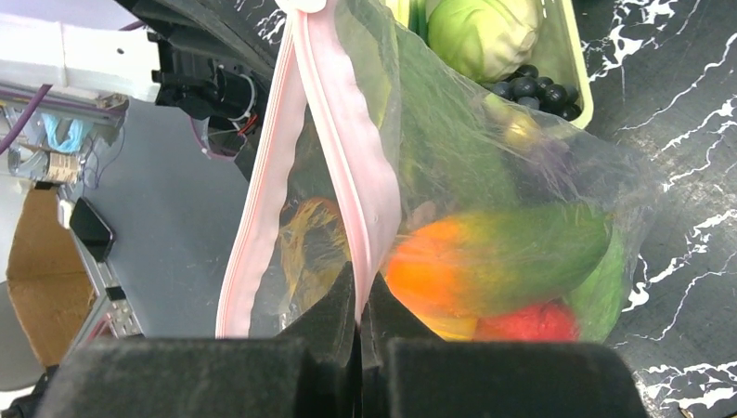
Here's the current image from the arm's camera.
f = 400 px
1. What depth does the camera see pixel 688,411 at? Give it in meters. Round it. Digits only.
0.31
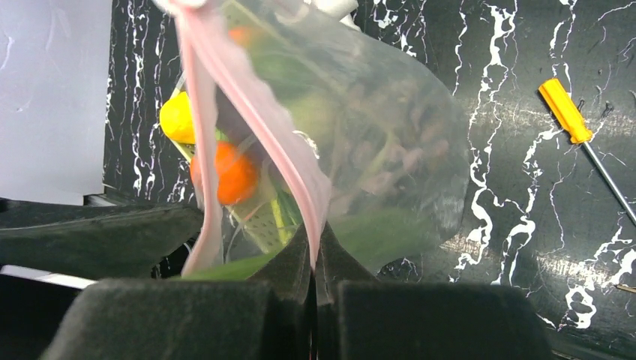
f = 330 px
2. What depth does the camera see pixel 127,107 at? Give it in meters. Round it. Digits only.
0.64
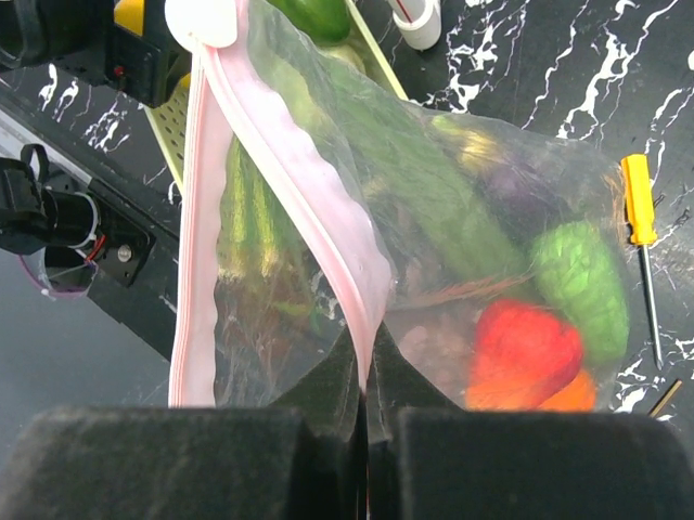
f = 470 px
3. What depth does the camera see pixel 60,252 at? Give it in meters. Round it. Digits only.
0.59
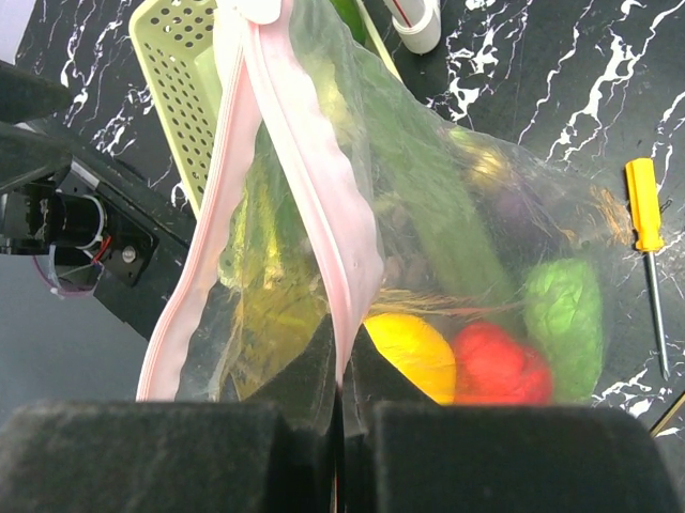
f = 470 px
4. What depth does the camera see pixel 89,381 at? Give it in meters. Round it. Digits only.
0.58
